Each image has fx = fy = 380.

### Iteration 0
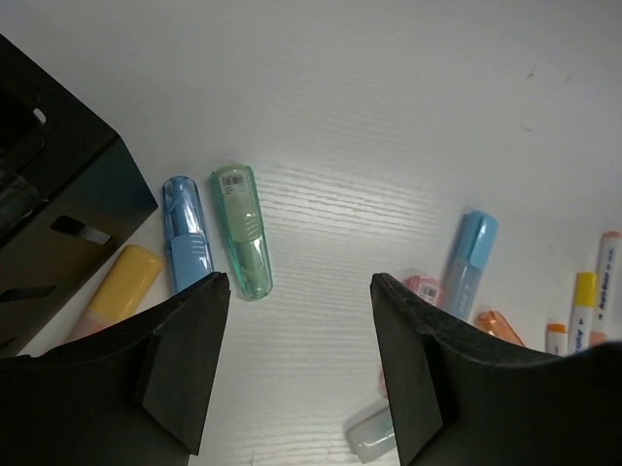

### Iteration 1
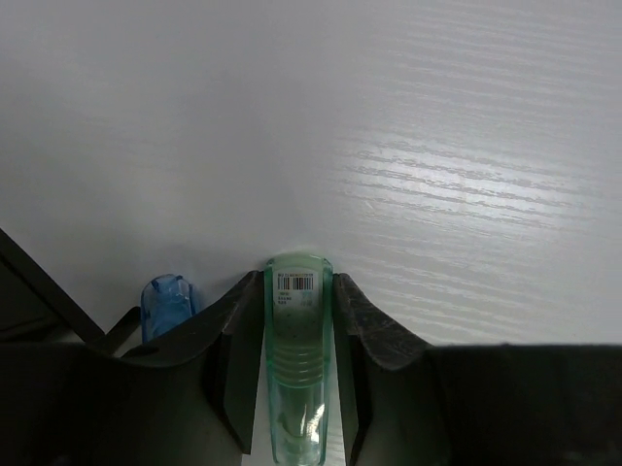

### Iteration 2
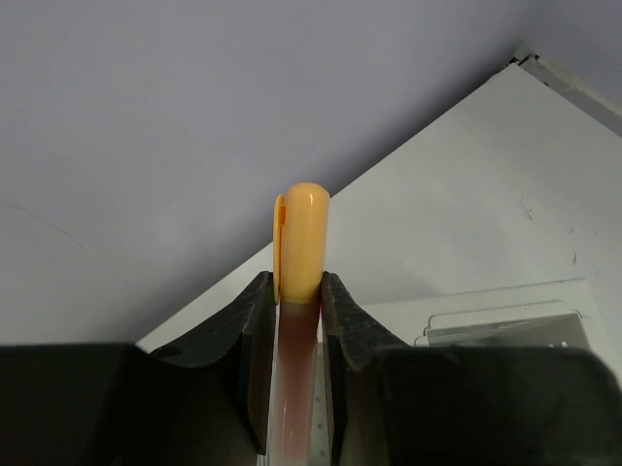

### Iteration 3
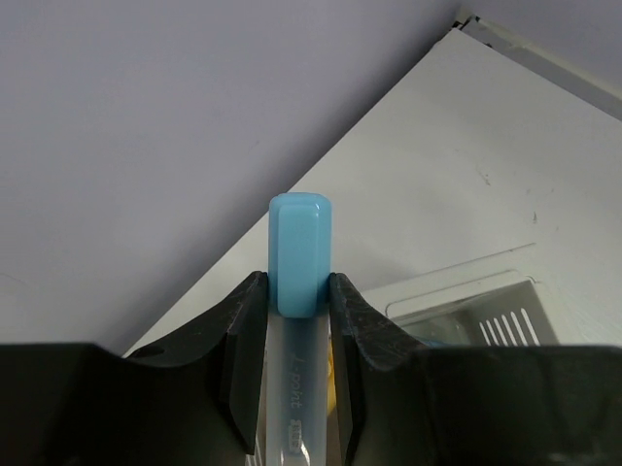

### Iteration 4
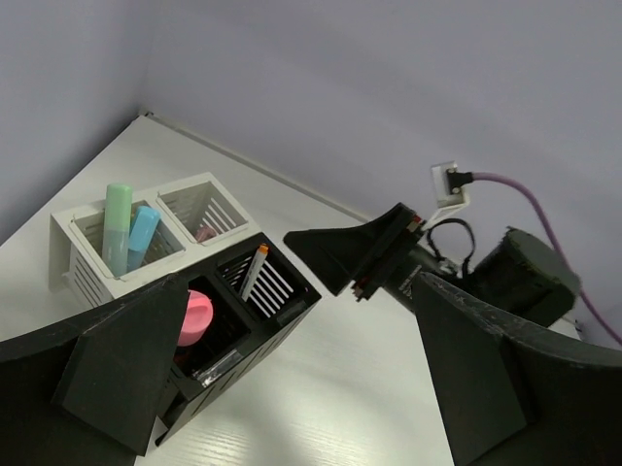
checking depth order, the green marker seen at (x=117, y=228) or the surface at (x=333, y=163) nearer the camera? Should be the green marker seen at (x=117, y=228).
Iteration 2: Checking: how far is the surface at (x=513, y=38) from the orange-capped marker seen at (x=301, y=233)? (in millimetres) They're about 418 mm apart.
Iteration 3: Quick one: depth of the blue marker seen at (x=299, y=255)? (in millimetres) It's roughly 135 mm from the lens.
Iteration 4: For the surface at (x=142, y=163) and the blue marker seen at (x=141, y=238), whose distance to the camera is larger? That's the surface at (x=142, y=163).
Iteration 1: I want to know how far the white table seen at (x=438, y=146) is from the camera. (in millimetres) I'd say 147 mm.
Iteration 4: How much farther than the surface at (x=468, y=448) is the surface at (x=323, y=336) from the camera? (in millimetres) It's 462 mm deeper.
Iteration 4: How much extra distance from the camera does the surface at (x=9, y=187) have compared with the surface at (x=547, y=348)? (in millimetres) About 360 mm further away.
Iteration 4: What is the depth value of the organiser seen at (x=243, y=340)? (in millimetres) Estimated at 351 mm.
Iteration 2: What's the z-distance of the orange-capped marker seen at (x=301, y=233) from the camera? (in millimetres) 124 mm from the camera.
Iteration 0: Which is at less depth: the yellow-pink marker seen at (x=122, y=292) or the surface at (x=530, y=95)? It's the yellow-pink marker seen at (x=122, y=292).
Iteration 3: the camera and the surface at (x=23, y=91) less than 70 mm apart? no
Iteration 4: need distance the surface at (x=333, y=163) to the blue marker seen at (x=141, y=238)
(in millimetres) Looks like 476 mm.
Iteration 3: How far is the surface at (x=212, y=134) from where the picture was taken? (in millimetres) Close to 256 mm.
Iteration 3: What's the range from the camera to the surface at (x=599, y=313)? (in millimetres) 293 mm.
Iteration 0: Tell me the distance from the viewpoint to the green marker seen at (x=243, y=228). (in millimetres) 234 mm, roughly.
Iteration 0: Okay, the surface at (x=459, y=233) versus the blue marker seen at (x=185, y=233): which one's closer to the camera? The blue marker seen at (x=185, y=233) is in front.
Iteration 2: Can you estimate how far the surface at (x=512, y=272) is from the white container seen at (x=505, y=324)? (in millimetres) Straight line: 155 mm.
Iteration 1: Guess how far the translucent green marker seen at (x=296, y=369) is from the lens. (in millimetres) Looks like 132 mm.
